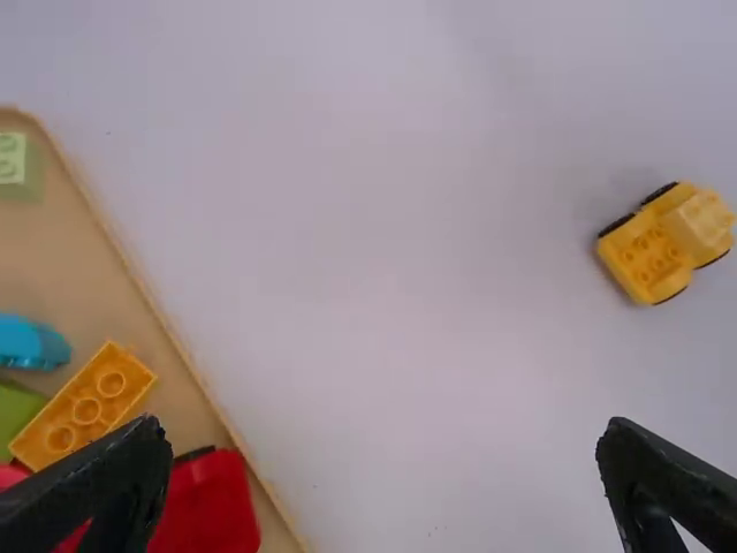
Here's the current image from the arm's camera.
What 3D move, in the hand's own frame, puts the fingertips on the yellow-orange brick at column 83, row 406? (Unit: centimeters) 14.8 cm to the left / 8.2 cm down / 10.2 cm forward.
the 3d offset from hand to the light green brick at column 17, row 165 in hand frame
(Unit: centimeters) 20.4 cm to the left / 2.1 cm up / 18.4 cm forward.
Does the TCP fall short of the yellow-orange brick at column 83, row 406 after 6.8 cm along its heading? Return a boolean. True
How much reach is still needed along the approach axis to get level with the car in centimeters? 21.1 cm.
